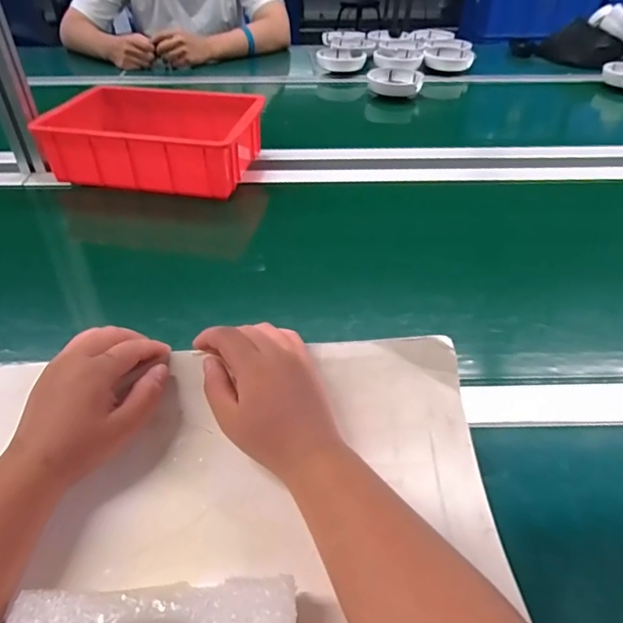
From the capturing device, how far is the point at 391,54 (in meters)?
1.154

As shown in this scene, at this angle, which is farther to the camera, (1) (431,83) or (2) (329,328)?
(1) (431,83)

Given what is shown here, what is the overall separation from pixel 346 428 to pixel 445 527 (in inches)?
3.60

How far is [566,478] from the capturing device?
35.4 centimetres

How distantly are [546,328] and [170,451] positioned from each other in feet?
1.222

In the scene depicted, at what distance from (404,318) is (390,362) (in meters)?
0.124

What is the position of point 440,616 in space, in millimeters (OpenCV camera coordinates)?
(62, 146, 232)

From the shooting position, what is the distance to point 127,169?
2.202ft

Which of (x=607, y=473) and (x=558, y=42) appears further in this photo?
(x=558, y=42)

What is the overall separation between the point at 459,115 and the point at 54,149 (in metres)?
2.017

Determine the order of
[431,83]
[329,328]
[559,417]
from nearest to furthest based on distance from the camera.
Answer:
[559,417] → [329,328] → [431,83]

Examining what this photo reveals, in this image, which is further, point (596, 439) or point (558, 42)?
point (558, 42)

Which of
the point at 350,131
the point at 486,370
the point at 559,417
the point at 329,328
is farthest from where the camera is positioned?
the point at 350,131

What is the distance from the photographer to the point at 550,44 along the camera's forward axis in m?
1.268

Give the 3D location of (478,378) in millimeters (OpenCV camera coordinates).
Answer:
(146, 58, 426)

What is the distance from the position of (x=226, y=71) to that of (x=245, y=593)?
1.336 metres

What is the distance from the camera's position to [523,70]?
4.394ft

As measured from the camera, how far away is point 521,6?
6.814 feet

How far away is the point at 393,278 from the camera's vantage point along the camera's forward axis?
54.7cm

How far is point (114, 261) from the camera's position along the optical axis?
766mm

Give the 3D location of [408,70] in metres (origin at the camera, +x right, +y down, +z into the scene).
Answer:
(0.216, -0.538, 1.077)

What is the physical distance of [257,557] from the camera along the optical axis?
12.02 inches

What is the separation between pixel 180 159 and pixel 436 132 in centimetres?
191.6
